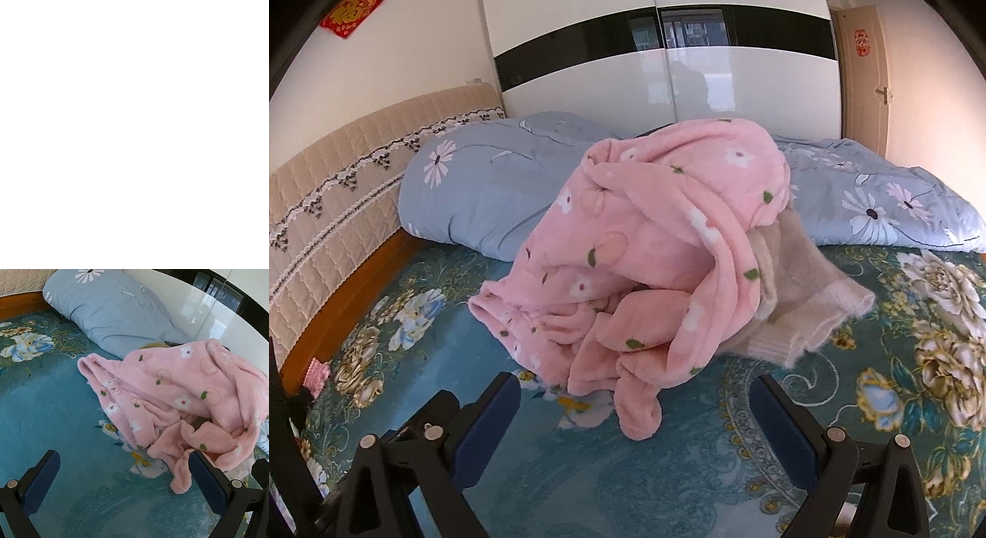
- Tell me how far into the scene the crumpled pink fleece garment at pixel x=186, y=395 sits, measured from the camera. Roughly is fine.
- The crumpled pink fleece garment at pixel x=186, y=395 sits about 32 cm away.
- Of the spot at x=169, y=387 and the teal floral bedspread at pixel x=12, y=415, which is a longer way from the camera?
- The spot at x=169, y=387, by depth.
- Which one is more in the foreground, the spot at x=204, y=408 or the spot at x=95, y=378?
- The spot at x=204, y=408 is closer.
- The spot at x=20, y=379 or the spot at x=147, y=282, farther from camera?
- The spot at x=147, y=282 is more distant.
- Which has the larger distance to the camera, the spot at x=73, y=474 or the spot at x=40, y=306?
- It's the spot at x=40, y=306.
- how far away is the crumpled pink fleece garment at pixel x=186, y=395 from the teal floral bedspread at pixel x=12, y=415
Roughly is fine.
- ~37 cm
